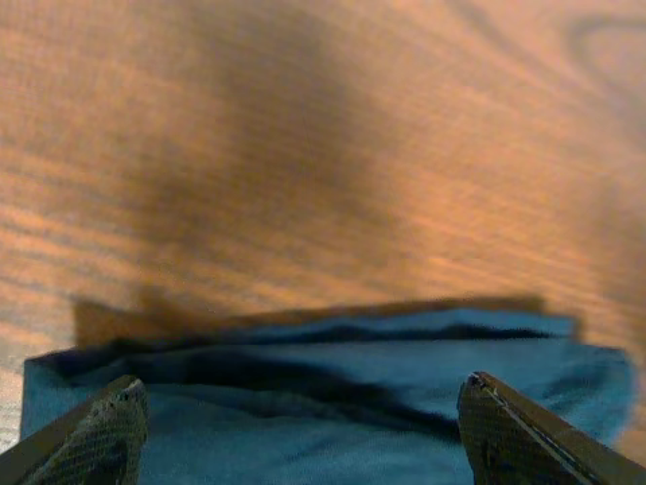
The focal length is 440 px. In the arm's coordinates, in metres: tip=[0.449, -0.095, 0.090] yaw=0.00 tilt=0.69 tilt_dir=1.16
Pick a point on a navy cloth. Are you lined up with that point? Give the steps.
Navy cloth: pixel (315, 403)
Spot straight below the gripper: (232, 359)
Offset right in the picture ≈ 0.036 m
Offset up in the picture ≈ -0.019 m
Picture right, in the arm's axes = (cos(yaw), sin(yaw)) = (cos(0.00), sin(0.00)) = (1.000, 0.000)
Picture up, in the arm's axes = (-sin(yaw), cos(yaw)) = (0.000, 1.000)
Move = offset right * picture right + offset up * picture up = 0.036 * (1.000, 0.000) + (-0.019) * (0.000, 1.000) = (0.036, -0.019) m
New position = tip + move = (0.449, -0.095) + (0.036, -0.019) = (0.485, -0.114) m
Distance to move = sqrt(0.036^2 + (-0.019)^2) = 0.041 m
Lined up (within 0.02 m)? 0.041 >= 0.02, so no
